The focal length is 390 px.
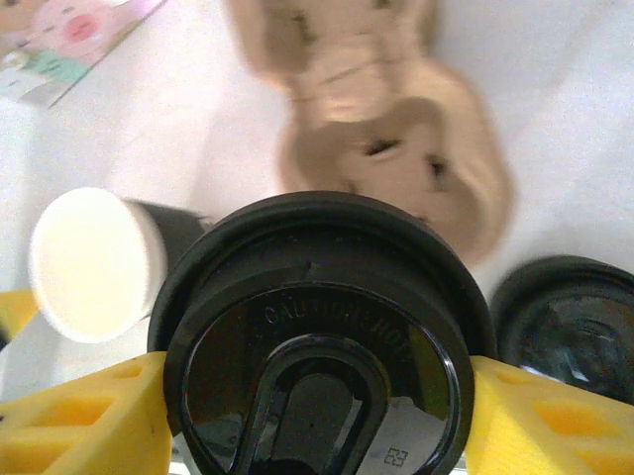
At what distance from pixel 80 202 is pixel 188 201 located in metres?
0.107

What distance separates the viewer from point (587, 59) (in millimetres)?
223

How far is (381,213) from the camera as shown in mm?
91

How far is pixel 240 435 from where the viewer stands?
0.290 feet

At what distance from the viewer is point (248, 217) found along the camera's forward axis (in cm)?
9.2

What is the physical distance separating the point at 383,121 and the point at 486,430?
160 mm

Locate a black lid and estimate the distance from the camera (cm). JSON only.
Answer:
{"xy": [317, 327], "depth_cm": 8.2}

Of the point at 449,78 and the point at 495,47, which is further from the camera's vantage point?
the point at 495,47

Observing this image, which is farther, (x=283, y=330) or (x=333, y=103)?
(x=333, y=103)

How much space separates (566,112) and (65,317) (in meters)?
0.321

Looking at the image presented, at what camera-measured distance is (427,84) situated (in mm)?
181

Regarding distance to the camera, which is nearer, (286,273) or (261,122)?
(286,273)

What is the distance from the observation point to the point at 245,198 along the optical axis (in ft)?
1.002

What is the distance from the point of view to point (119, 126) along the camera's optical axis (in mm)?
349

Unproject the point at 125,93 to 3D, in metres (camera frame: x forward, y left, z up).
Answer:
(0.346, 0.170, 0.129)

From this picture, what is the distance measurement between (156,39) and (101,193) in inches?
7.28

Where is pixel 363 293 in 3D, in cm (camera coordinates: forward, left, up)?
(7.9, -1.0, -1.1)

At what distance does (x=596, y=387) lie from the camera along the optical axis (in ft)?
0.626
